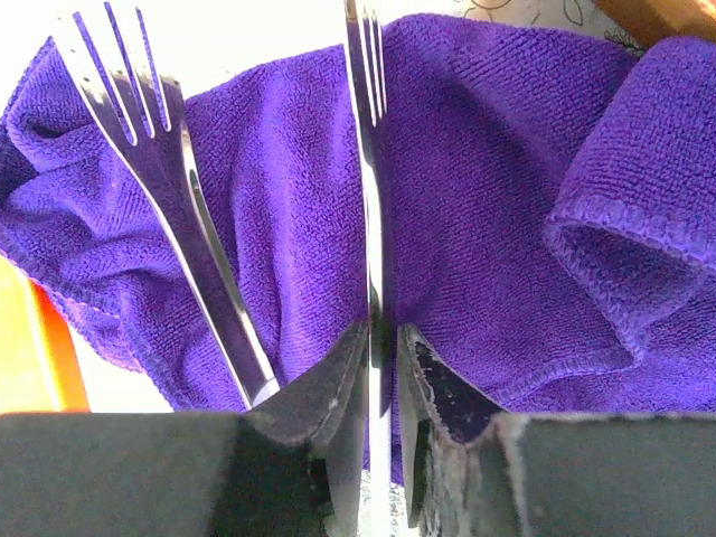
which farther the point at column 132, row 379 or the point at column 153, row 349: The point at column 132, row 379
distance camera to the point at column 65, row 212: 16.1 cm
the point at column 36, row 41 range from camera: 16.8 cm
